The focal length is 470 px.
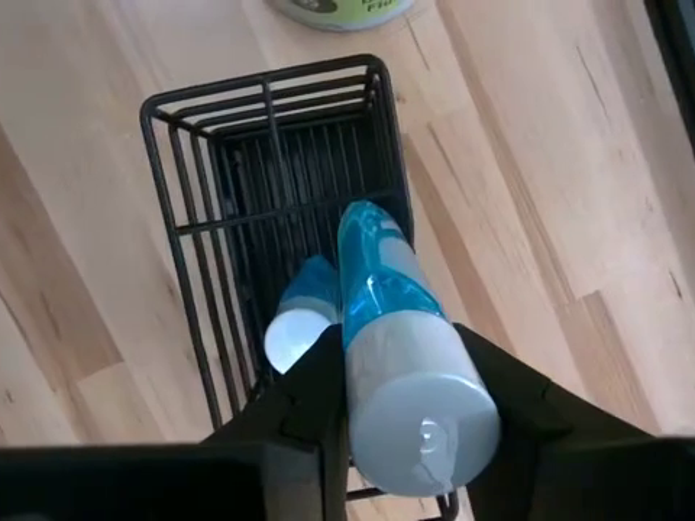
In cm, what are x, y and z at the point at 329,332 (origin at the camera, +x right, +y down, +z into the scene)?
(-0.4, 1.5, 10.0)

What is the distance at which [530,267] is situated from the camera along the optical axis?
23.8cm

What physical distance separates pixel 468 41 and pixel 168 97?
6.02 inches

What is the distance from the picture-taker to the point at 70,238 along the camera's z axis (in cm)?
24.0

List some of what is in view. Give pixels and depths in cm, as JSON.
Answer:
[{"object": "translucent blue tube", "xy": [391, 333], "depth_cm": 7.8}]

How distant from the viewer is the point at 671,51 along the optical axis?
0.22m

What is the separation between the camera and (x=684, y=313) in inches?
9.42

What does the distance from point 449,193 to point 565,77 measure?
7.9cm

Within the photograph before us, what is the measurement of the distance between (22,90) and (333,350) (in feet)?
0.77

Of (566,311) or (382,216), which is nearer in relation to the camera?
(382,216)

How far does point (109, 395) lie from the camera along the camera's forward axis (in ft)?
0.82

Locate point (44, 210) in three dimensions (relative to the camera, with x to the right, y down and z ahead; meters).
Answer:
(-0.152, -0.025, 0.238)

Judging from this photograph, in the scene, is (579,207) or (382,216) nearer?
(382,216)

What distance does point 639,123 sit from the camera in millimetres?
226

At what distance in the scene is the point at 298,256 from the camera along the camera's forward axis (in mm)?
224

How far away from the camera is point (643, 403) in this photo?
0.25 metres

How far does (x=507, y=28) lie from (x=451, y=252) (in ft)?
0.36
